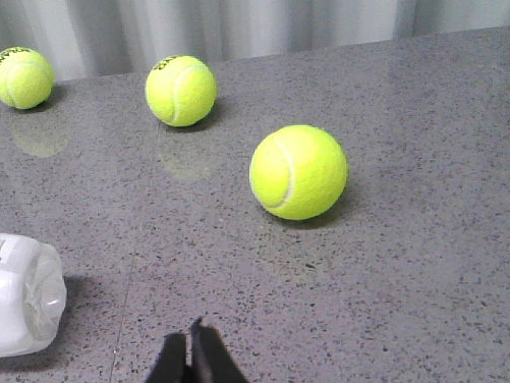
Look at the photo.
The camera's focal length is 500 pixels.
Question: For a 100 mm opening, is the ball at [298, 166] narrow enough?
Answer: Yep

